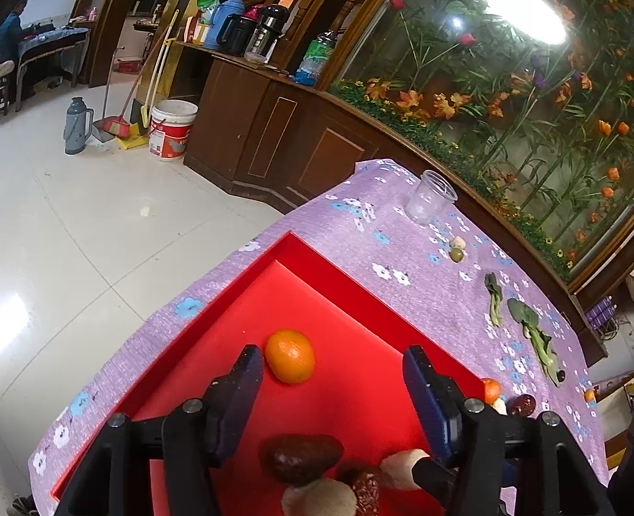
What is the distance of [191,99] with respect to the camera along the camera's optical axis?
1.62 metres

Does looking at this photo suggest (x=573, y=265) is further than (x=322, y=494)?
Yes

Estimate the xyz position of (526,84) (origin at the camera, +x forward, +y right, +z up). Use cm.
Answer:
(83.4, 95.6, 84.5)

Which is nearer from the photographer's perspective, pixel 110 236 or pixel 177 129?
pixel 110 236

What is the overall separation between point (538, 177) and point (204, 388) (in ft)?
5.21

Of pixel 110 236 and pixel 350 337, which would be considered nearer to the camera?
pixel 350 337

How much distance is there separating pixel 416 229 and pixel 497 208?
3.471ft

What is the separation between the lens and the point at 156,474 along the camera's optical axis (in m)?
0.09

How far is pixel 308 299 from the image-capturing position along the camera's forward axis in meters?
0.23

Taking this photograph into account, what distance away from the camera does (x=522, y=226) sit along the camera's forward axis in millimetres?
1175

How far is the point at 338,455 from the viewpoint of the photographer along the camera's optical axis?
4.99 inches

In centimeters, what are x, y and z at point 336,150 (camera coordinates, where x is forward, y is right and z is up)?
(134.7, 9.4, 55.2)

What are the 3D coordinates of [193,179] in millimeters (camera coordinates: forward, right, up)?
(1502, -738, 473)

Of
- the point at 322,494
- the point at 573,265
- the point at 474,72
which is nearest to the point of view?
the point at 322,494

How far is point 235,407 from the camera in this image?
0.262ft

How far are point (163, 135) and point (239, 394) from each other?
1.79 meters

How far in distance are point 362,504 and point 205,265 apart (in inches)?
45.55

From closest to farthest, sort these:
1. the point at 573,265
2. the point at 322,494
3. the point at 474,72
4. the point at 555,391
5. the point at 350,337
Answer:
the point at 322,494, the point at 350,337, the point at 555,391, the point at 474,72, the point at 573,265

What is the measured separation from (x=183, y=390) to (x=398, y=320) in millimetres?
169

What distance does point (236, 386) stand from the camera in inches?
3.38

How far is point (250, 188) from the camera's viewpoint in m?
1.56

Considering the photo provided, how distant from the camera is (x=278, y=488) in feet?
0.38

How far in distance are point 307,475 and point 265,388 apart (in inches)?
2.50
